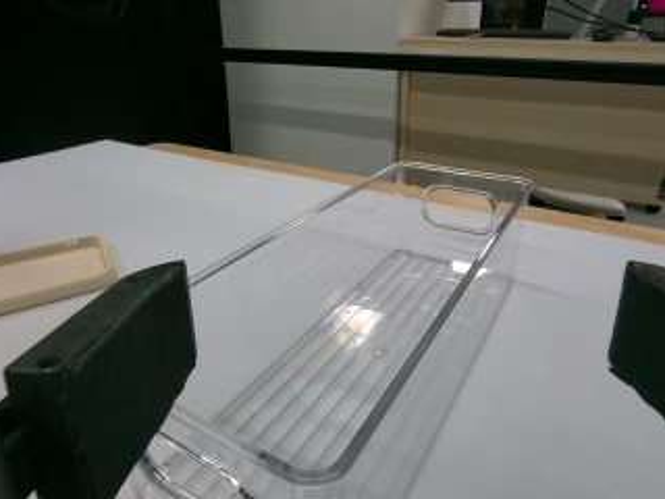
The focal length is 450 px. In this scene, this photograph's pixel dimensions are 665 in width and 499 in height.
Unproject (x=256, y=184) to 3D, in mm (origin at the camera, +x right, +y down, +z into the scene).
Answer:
(-85, -75, 522)

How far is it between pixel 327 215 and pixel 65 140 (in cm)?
147.0

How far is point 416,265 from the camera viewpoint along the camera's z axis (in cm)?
33.7

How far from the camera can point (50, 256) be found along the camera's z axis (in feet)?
1.205

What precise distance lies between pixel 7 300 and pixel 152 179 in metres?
0.273

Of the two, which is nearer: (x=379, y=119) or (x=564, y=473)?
(x=564, y=473)

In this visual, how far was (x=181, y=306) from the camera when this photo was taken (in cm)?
8.9

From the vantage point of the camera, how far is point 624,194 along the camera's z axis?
1257 mm

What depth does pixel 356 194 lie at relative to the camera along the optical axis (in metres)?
0.291

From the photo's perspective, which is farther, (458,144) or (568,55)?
(458,144)

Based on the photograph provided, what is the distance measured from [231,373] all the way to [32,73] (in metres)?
1.483

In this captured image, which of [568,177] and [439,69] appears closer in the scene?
[439,69]

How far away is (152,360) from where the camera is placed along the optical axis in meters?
0.079

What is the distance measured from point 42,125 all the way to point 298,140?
833mm

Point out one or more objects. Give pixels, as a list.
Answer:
- clear plastic tray (389,312)

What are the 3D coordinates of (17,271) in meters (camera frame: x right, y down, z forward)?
(-0.232, 0.016, 0.347)

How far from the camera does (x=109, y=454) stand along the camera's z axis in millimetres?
67

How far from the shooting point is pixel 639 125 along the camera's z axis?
1.166m
